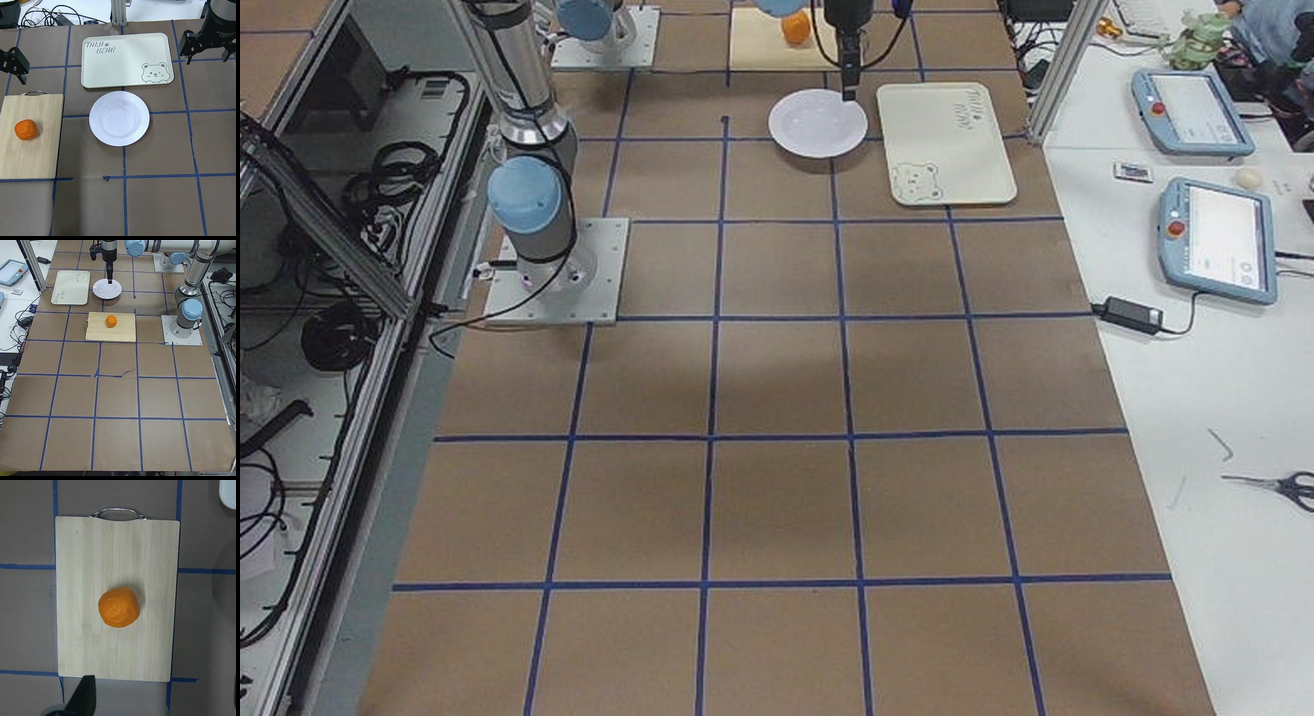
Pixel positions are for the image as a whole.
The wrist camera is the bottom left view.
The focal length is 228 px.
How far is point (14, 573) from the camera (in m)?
0.476
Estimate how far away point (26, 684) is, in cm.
51.6
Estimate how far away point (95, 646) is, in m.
0.486
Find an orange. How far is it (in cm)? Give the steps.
Pixel: (118, 608)
Edges: (101, 616), (137, 598)
Size in pixels = √((137 − 101)² + (616 − 598)²) = 40 px
Actual size ≈ 7.4 cm
Distance = focal length × actual size ÷ size in pixels = 228 × 7.4 ÷ 40 = 42.2 cm
